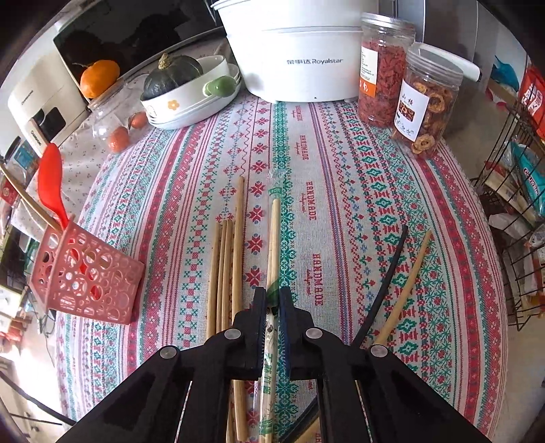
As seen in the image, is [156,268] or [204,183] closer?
[156,268]

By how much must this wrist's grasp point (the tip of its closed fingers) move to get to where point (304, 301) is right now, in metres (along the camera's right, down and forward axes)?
(0.021, 0.008, 0.018)

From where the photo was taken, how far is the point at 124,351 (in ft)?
0.49

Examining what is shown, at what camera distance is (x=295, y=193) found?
18.8 cm

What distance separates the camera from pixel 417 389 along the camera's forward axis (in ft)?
0.14

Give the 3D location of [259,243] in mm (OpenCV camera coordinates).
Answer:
(-12, 3, 174)

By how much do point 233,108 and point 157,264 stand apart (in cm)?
24.6

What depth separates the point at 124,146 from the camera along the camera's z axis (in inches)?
11.47

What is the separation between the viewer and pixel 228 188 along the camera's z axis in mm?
205

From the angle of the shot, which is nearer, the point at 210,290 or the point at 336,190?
the point at 210,290

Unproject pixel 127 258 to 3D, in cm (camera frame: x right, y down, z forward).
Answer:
(-13.5, 1.7, 16.0)

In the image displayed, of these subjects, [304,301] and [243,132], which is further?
[243,132]

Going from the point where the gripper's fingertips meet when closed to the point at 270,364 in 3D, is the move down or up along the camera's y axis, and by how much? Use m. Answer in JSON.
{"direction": "down", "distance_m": 0.037}

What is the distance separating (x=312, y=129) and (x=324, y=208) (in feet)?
0.37

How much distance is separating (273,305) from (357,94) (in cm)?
27.7

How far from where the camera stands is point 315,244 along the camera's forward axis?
6.47 inches

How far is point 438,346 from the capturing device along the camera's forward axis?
108 mm

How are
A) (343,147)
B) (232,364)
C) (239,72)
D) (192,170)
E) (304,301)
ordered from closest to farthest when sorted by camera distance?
1. (232,364)
2. (304,301)
3. (343,147)
4. (192,170)
5. (239,72)

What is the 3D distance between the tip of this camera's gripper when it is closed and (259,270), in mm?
39

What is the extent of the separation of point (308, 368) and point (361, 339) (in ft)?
0.27

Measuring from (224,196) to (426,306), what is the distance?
0.676 ft

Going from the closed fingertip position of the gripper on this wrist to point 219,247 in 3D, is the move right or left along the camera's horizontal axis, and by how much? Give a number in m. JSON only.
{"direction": "left", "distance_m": 0.048}

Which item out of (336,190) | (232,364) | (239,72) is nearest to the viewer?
(232,364)

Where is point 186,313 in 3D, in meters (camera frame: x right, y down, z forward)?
(-0.073, 0.062, 0.158)

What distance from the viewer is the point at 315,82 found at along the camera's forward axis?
199 millimetres

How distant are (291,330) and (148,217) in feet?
0.67

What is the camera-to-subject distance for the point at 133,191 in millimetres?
235
